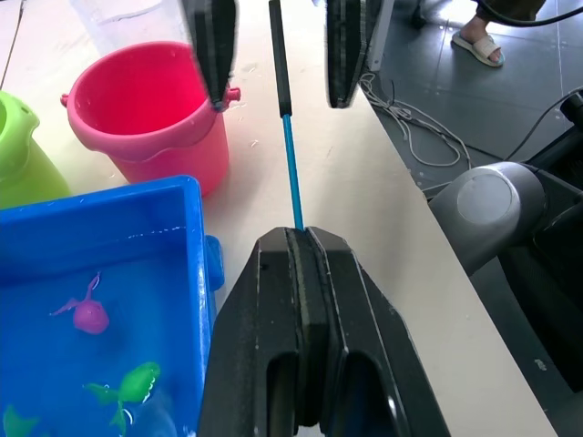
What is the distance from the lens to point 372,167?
1.165ft

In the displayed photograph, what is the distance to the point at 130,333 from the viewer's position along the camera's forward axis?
23.9 centimetres

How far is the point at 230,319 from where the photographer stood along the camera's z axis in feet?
0.201

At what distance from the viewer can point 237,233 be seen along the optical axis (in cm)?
31.1

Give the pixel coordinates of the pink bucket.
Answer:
(149, 108)

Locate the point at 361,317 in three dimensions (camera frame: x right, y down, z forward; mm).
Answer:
(13, 17, 60)

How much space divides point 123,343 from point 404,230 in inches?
9.28

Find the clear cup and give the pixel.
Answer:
(127, 19)

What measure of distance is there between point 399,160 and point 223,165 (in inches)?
6.89

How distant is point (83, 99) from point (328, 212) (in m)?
0.218

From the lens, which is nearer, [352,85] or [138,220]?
[352,85]

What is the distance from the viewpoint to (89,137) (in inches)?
9.70

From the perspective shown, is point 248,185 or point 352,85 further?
point 248,185

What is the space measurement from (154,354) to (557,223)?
15.48 inches

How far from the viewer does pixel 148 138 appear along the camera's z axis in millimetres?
245

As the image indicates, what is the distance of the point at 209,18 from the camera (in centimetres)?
10.3

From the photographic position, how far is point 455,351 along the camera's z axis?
0.811 ft

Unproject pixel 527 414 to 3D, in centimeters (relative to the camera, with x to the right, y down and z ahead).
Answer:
(15.7, 12.6, 22.1)

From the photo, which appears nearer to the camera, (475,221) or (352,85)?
(352,85)
